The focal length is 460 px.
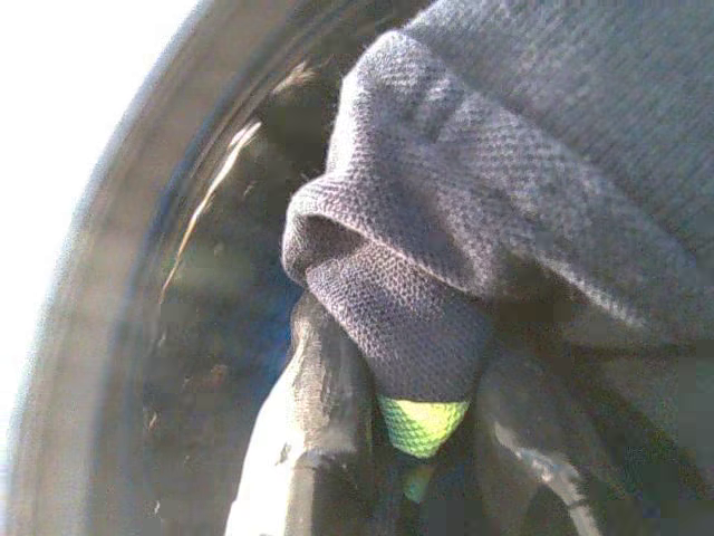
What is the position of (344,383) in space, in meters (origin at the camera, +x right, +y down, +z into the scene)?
(-0.002, 0.016, 0.060)

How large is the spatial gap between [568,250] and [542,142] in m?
0.013

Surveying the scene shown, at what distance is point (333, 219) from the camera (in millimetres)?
62

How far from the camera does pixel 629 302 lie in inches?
2.19

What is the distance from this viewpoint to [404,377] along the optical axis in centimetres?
6.4

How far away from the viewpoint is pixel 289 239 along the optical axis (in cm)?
7.6

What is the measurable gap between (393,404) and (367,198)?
3.0cm

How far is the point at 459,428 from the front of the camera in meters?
0.071

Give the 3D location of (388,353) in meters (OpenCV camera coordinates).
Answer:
(0.004, 0.013, 0.064)

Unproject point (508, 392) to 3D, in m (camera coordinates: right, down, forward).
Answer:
(0.020, 0.017, 0.061)

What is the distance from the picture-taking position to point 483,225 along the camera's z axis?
0.182 feet

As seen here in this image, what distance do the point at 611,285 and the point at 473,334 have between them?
0.019 m

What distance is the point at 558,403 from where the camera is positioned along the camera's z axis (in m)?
0.060

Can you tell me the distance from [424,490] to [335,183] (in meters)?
0.050

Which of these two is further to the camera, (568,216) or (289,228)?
(289,228)

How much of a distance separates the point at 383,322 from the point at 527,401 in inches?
0.87

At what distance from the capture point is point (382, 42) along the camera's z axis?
0.213ft

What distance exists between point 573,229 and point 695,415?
0.039 m

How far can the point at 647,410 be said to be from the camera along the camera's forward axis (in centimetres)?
7.1
